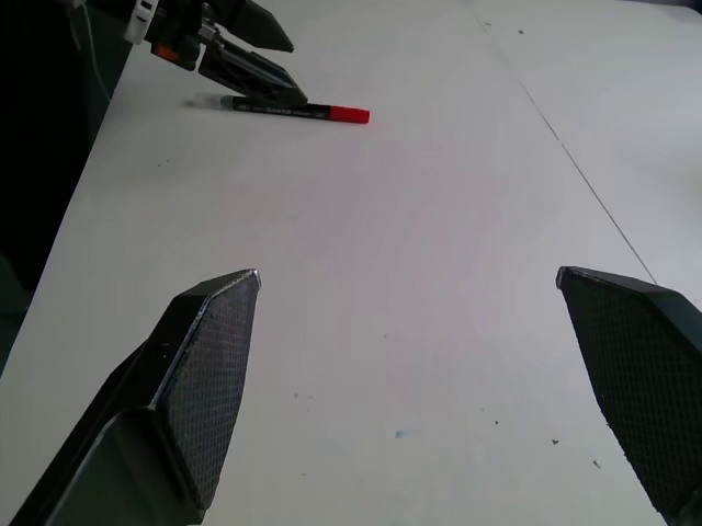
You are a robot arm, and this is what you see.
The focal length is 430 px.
Question: So how far away from us is the spot at (308,109) in this picture in centimeters? Tell me briefly.
Answer: 37.7 centimeters, roughly.

Question: Find which of the spot at (393,306) and the spot at (193,438) lies farther from the camera. Answer in a sentence.
Answer: The spot at (393,306) is the more distant one.

Question: Work out how far the spot at (365,373) is from the spot at (354,276). In centimeters, please. Answer in a sentence.
Answer: I get 6.4 centimeters.

Question: Of the spot at (456,382) and the spot at (354,276), which sits deeper in the scene? Answer in a sentence.
Answer: That's the spot at (354,276).

Question: What's the difference between how far the spot at (110,149) is and how far the spot at (365,373) is from the camera in centimeters? Answer in a sentence.
Answer: My estimate is 9.9 centimeters.

Question: How far is the spot at (308,109) from the spot at (193,438) in centimeters? Tell me briefly.
Answer: Around 35.1 centimeters.

